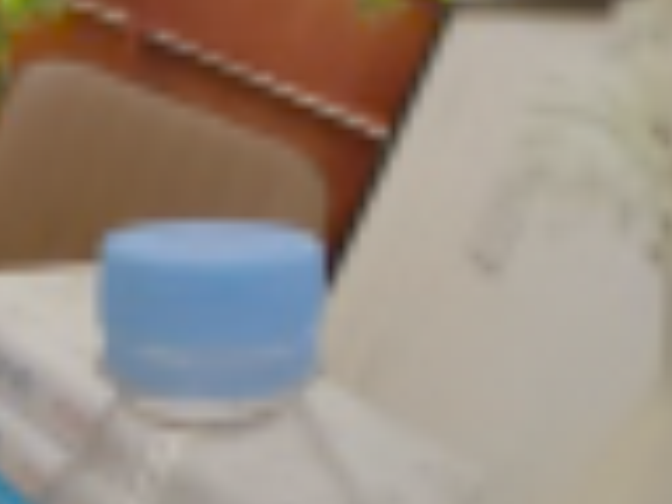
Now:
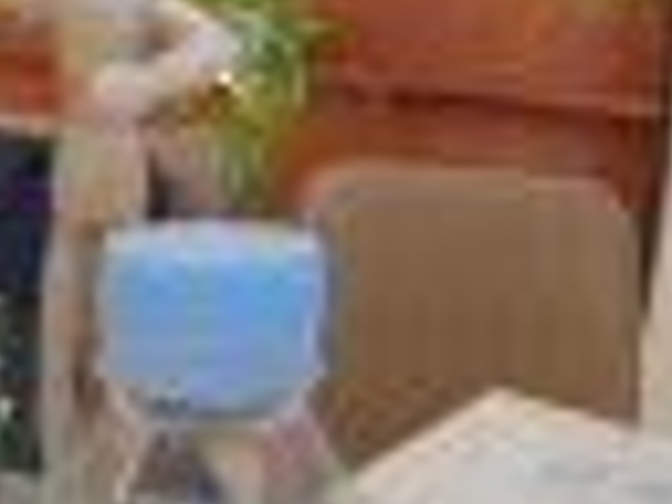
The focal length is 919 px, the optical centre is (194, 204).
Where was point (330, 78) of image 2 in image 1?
[96, 8]
